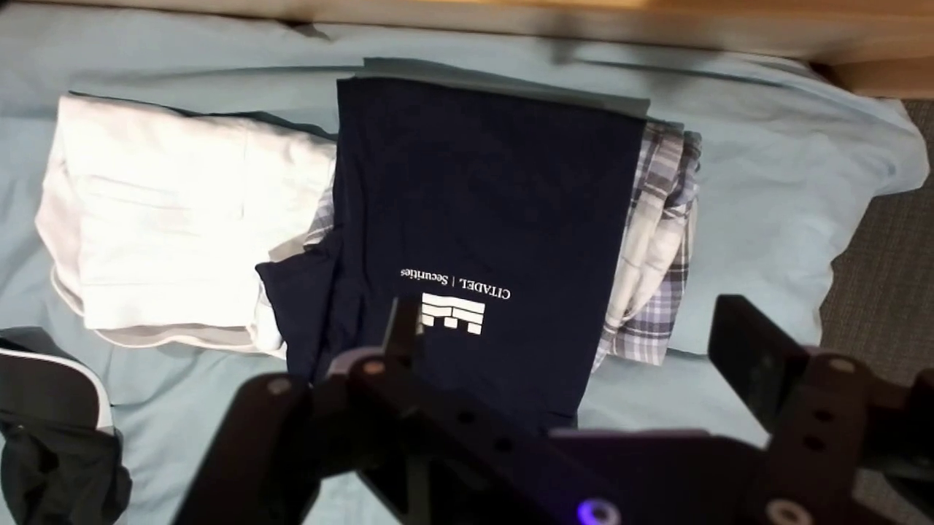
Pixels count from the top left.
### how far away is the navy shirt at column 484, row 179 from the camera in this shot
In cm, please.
37.2 cm

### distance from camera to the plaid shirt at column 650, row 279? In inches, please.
15.7 in

